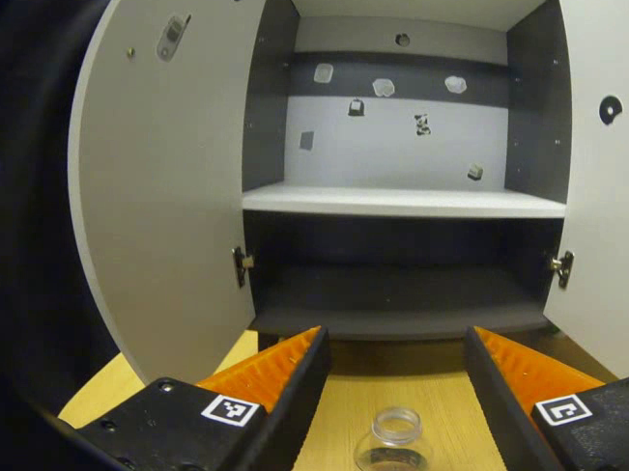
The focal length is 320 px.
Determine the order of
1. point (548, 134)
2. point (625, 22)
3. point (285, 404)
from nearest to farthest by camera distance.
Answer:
point (285, 404), point (625, 22), point (548, 134)

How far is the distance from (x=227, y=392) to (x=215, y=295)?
0.847 feet

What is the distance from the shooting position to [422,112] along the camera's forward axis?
57.1 cm

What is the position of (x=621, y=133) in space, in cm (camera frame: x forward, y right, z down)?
(19.4, 33.2, -12.1)

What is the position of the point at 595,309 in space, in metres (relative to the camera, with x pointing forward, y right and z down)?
(0.254, 0.331, 0.123)

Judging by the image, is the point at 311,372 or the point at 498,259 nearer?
the point at 311,372

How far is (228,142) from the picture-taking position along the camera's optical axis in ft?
1.143

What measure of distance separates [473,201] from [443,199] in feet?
0.153

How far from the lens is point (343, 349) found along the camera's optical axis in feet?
1.839

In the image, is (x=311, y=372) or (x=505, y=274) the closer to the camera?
(x=311, y=372)

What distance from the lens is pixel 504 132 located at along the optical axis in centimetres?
55.2

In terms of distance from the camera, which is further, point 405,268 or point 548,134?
point 405,268

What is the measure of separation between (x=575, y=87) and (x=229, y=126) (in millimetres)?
473

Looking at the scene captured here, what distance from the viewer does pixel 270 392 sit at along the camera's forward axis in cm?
10.0

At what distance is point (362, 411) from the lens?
1.314 feet

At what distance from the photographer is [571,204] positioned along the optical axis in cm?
31.2

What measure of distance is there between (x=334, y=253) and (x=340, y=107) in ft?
1.158

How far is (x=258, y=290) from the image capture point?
1.631 feet

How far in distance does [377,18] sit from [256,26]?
366mm

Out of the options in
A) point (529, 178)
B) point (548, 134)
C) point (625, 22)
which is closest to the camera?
point (625, 22)

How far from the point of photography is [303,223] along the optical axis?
654 mm

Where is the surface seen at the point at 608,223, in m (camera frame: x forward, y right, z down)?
(0.237, 0.333, -0.003)

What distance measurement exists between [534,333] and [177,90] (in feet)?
2.082
